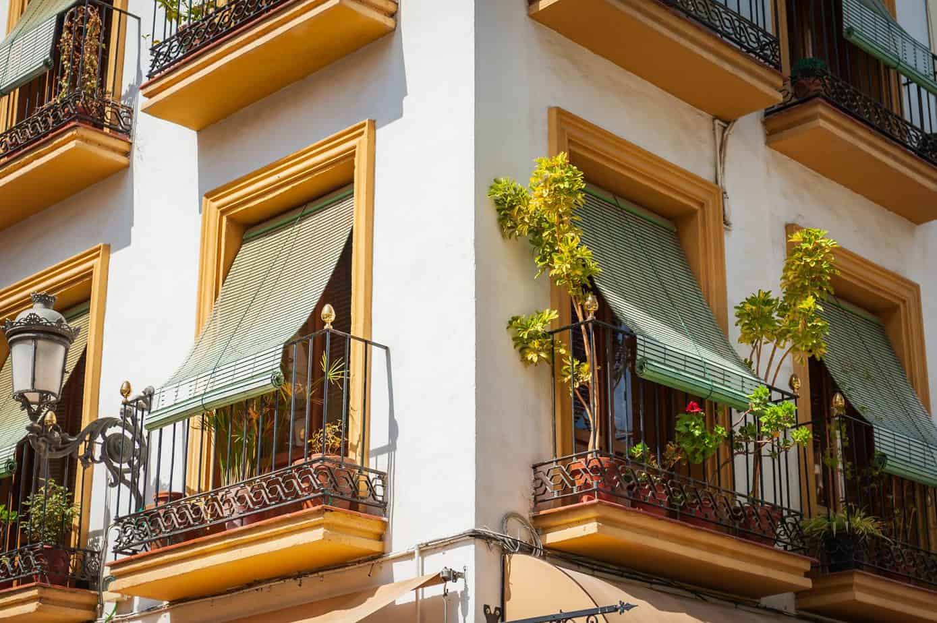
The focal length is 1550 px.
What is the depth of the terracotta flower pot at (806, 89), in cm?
1187.5
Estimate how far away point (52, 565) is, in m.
10.953
